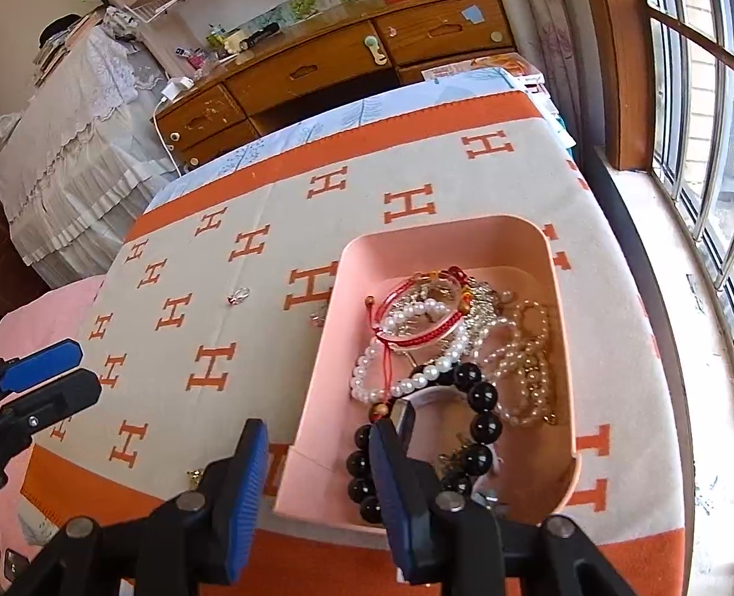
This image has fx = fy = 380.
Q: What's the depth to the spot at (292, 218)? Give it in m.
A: 0.382 m or so.
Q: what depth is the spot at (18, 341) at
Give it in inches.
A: Estimated at 38.3 in.
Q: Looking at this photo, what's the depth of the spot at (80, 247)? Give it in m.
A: 1.482 m.
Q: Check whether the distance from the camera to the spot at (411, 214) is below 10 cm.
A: no
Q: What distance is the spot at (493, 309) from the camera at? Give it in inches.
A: Maybe 8.4 in.
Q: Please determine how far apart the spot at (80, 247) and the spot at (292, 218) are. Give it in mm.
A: approx 1740 mm
